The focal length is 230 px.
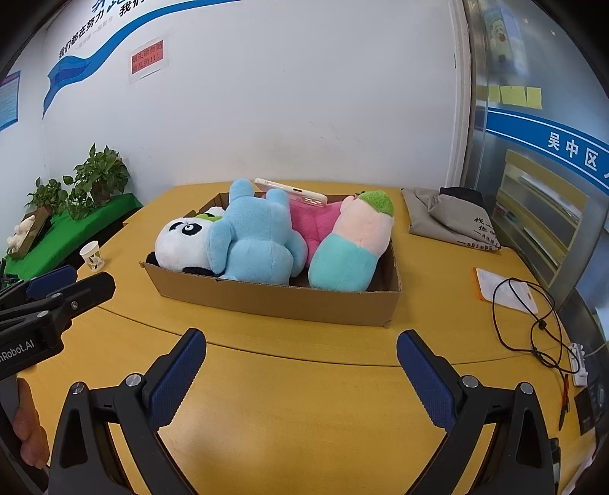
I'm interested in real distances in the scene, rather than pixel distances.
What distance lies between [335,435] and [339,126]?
0.93 metres

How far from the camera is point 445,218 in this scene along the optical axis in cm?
56.3

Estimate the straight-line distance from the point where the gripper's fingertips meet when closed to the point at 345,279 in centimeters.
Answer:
20.4

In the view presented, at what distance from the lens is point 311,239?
0.44 meters

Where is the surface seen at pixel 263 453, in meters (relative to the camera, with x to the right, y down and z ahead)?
(-0.044, 0.221, 0.203)

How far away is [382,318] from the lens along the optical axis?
338mm

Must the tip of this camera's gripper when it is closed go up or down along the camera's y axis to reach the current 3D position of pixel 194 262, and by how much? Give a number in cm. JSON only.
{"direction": "up", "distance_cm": 3.6}

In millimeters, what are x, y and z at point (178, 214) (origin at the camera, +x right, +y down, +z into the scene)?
(-433, -167, 730)

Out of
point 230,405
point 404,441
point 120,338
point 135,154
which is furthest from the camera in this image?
point 135,154

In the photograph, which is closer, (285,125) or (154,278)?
(154,278)

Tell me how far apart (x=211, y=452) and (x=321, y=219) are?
423 millimetres

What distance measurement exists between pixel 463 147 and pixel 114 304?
1264 millimetres

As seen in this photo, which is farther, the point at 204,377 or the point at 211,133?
the point at 211,133

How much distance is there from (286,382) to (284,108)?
0.90 metres

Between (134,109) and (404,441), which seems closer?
(404,441)

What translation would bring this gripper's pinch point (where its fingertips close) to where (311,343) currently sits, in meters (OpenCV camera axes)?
(0.013, 0.084, 0.205)

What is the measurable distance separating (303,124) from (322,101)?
4.96 inches

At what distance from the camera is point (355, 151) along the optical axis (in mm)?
840

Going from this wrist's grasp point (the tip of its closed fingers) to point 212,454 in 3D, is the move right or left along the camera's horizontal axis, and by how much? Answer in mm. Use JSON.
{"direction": "left", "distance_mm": 107}

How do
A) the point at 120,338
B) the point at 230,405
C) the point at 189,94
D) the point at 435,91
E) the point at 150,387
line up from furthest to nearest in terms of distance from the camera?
the point at 189,94 → the point at 435,91 → the point at 120,338 → the point at 230,405 → the point at 150,387

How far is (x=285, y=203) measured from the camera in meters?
0.41

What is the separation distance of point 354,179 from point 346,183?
3.8cm

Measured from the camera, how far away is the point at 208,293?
1.189 feet

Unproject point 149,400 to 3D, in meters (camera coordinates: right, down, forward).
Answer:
(-0.051, 0.046, 0.056)

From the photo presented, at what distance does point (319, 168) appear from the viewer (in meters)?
0.91

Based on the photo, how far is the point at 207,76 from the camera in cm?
69.6

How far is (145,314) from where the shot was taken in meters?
0.37
